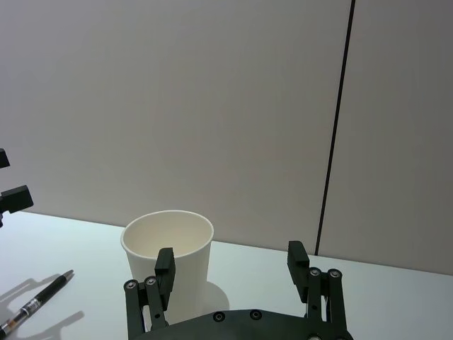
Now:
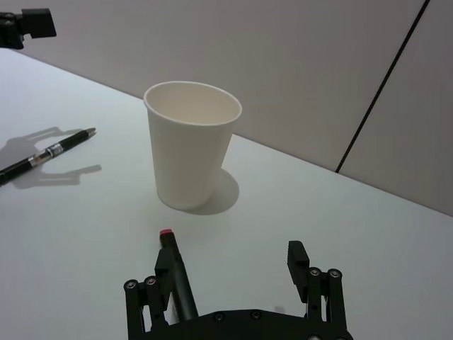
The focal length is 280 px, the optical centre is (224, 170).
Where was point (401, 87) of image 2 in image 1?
[342, 172]
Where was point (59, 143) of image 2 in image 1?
[36, 298]
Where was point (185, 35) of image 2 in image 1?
[149, 164]
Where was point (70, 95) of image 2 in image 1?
[43, 239]
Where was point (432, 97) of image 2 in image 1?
[369, 175]
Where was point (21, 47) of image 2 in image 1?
[1, 225]
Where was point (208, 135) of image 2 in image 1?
[188, 262]
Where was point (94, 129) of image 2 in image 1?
[72, 271]
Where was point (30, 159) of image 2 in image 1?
[3, 327]
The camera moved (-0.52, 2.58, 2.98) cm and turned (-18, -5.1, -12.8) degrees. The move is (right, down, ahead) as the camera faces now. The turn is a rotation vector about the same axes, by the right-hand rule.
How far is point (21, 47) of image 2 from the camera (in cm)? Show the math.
Same point in image 1: (1, 225)
Lens distortion: small
Corrected for the turn = (1, 225) rotated by (18, 5.1, 12.8) degrees = (40, 90)
Shift in y = 90 - 47 = 43 px
Pixels from centre = 90 - 170 = -80 px
Depth = (focal length * move down - pixels from centre * move ahead) / shift = (280 * 2.58 - (-80) * 2.98) / 43 = (722.4 - (-238.4)) / 43 = 960.8 / 43 = 22.3 cm
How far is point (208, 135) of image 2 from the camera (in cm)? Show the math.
Same point in image 1: (188, 262)
Lens distortion: small
Corrected for the turn = (188, 262) rotated by (18, 5.1, 12.8) degrees = (205, 164)
Shift in y = 164 - 135 = 29 px
Pixels from centre = 164 - 170 = -6 px
Depth = (focal length * move down - pixels from centre * move ahead) / shift = (280 * 2.58 - (-6) * 2.98) / 29 = (722.4 - (-17.88)) / 29 = 740.28 / 29 = 25.5 cm
